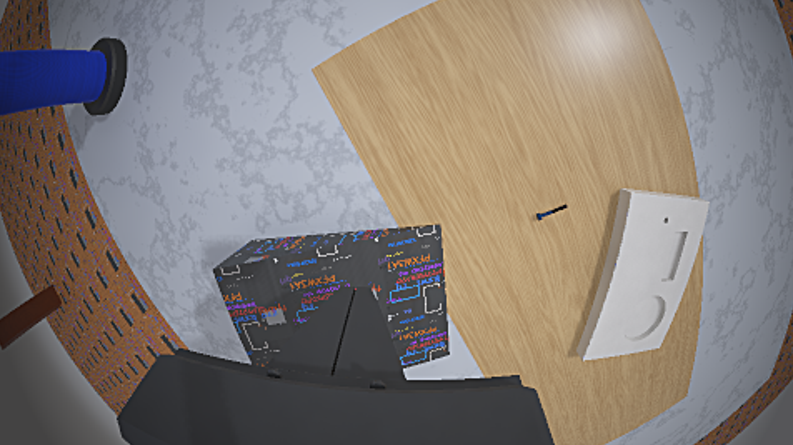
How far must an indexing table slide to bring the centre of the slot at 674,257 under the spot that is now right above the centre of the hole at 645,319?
3 inches
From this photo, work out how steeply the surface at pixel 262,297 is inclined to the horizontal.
20 deg
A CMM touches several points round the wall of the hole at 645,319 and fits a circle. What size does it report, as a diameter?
2 inches
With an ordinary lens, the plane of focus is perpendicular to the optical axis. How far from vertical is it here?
71 deg
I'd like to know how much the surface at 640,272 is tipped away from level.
0 deg
